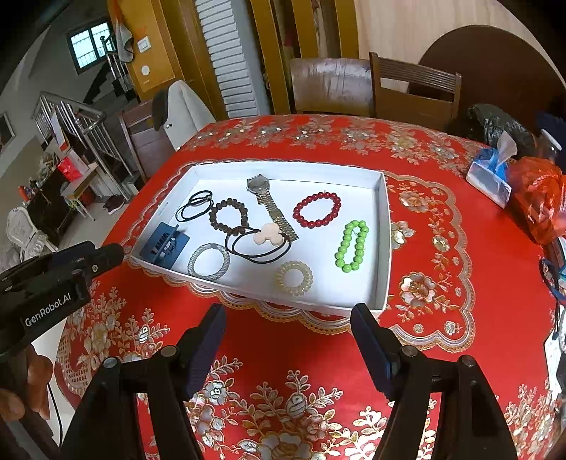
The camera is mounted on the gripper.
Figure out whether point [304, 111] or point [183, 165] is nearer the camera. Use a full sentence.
Looking at point [183, 165] and point [304, 111], the camera sits closer to point [183, 165].
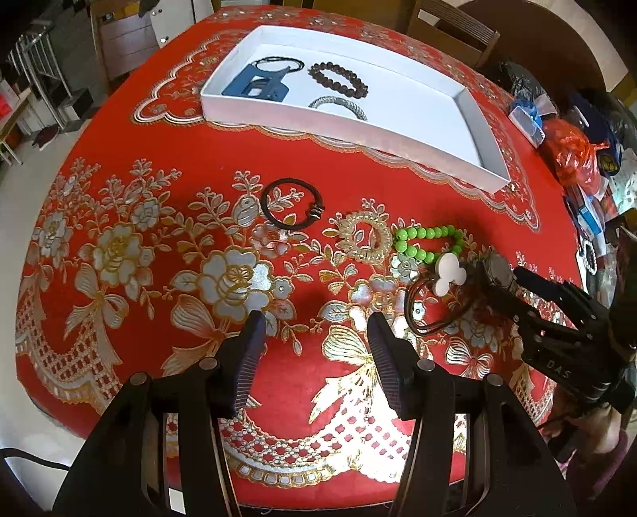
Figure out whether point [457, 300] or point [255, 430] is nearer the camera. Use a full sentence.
Looking at point [255, 430] and point [457, 300], the camera sits closer to point [255, 430].
